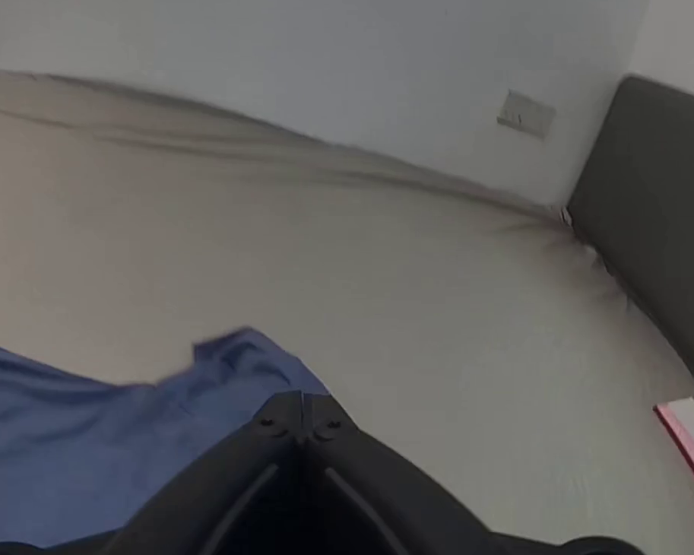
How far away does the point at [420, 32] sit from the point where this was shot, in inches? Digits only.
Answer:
40.3
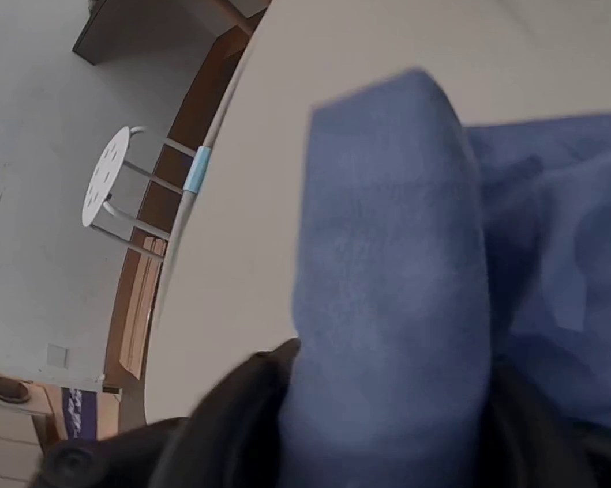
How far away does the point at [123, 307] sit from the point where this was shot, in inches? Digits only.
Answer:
53.7
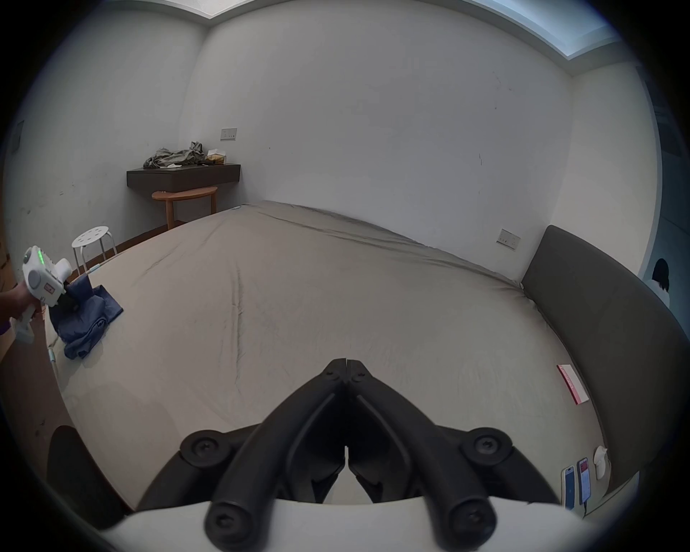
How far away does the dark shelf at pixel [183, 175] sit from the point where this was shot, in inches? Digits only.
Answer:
34.1
